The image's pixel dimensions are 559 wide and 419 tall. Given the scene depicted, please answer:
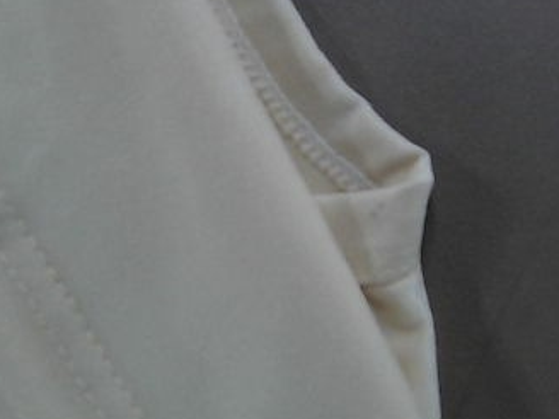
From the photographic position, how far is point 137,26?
6.02 inches

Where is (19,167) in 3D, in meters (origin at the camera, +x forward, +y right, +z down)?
(0.157, -0.050, -0.008)

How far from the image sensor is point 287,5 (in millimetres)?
161

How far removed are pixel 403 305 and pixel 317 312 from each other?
0.060 feet

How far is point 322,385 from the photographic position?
14.8 cm

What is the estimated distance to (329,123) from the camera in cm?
16.0

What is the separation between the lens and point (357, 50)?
0.161 m

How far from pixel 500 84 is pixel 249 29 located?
2.07 inches

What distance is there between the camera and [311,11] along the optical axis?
0.163 metres

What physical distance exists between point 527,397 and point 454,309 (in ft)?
0.075

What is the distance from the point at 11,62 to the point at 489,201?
99mm

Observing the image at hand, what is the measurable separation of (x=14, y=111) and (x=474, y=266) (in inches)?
3.78

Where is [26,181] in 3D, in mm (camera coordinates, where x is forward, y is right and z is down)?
(157, -49, -6)

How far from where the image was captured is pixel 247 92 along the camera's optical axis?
15.2 cm

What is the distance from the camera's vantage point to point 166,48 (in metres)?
0.152

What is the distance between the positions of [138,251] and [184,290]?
0.012 metres

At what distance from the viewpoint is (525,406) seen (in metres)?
0.157

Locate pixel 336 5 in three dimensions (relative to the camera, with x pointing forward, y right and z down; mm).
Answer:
(162, 12, -42)
